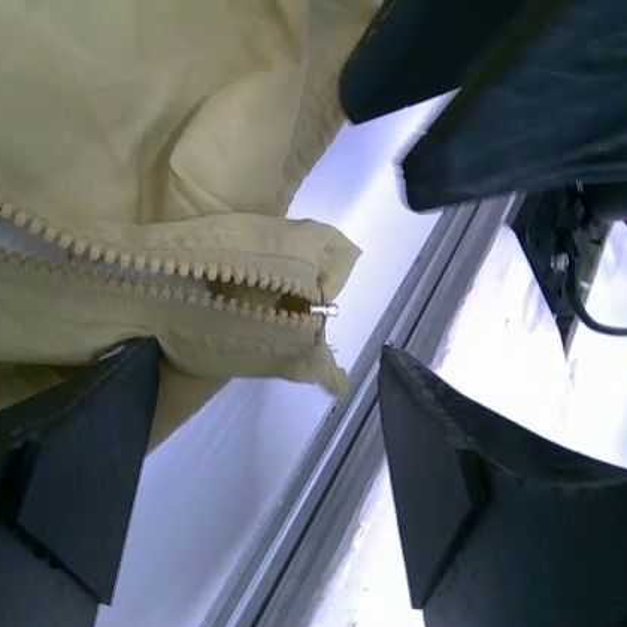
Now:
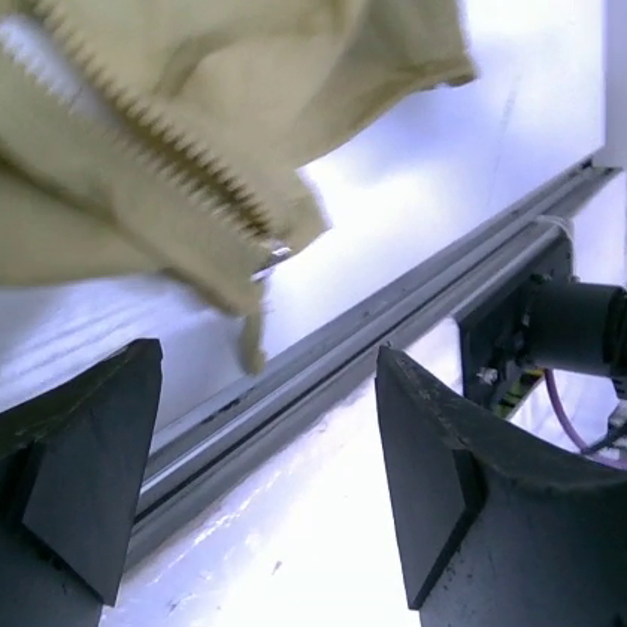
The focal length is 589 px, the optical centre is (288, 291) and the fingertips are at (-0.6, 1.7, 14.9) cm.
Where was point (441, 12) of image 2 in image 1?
out of view
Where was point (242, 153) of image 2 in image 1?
[257, 253]
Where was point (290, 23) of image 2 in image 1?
[239, 54]
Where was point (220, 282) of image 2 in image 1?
[287, 371]
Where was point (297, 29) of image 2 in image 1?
[249, 60]
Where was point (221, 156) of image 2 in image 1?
[238, 263]
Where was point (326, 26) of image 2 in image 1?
[279, 48]
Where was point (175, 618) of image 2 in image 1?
out of view
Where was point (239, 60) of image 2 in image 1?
[207, 133]
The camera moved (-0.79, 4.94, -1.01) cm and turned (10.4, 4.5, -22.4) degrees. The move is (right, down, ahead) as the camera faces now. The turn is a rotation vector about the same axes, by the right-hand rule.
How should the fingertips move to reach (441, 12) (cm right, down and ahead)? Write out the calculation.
Match in image 1: out of view, so can't triangulate
Depth by eye ≈ 27.2 cm
Right of the camera = (x − centre x) × depth ÷ focal length = (441 − 288) × 27.2 ÷ 589 = 7.1 cm
Down from the camera = (y − centre y) × depth ÷ focal length = (12 − 291) × 27.2 ÷ 589 = -12.9 cm
From the fingertips = (right, down, depth) − fingertips = (7.1, -12.9, 27.2) − (-0.6, 1.7, 14.9) = (7.7, -14.6, 12.3) cm
Would closing now pinch that exact spot? no
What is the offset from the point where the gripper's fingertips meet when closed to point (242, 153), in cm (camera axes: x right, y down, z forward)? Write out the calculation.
Match in image 1: (257, 253)
Lens distortion: small
With the camera's turn undone = (257, 253) rotated by (-10.4, -4.5, 22.4) degrees = (207, 340)
Parallax in y = 340 − 153 = 187 px
Pixels from centre = 340 − 291 = 49 px
Depth = (focal length × move down − pixels from centre × move ahead) ÷ parallax = (589 × 4.94 − 49 × (-1.01)) ÷ 187 = (2909.66 − (-49.49)) ÷ 187 = 2959.15 ÷ 187 = 15.8 cm
Right of the camera = (x − centre x) × depth ÷ focal length = (242 − 288) × 15.8 ÷ 589 = -1.2 cm
Down from the camera = (y − centre y) × depth ÷ focal length = (153 − 291) × 15.8 ÷ 589 = -3.7 cm
From the fingertips = (right, down, depth) − fingertips = (-1.2, -3.7, 15.8) − (-0.6, 1.7, 14.9) = (-0.6, -5.4, 0.9) cm
Would closing now pinch that exact spot? no
